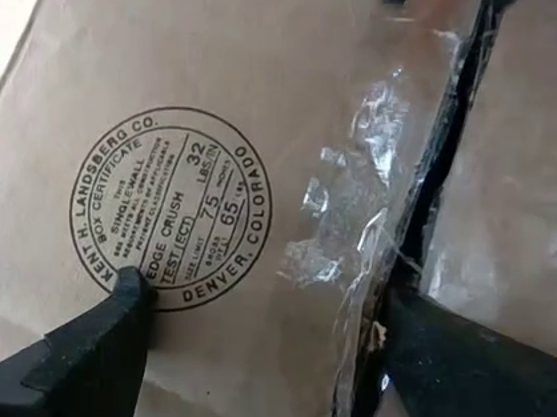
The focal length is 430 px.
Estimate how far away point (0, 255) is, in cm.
12.2
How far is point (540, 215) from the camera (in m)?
0.097
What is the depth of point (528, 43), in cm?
10.4
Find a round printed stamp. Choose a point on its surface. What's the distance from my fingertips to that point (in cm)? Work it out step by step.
Where the fingertips would meet: pixel (266, 303), depth ≈ 11.0 cm
Round printed stamp: pixel (171, 212), depth ≈ 11.4 cm
Forward = object depth - fingertip depth = 11.4 - 11.0 = 0.4 cm
Right of the fingertips ≈ -2.5 cm
Down from the fingertips ≈ -2.3 cm
Distance = √(forward² + right² + down²) = √(0.4² + (-2.5)² + (-2.3)²) = 3.4 cm
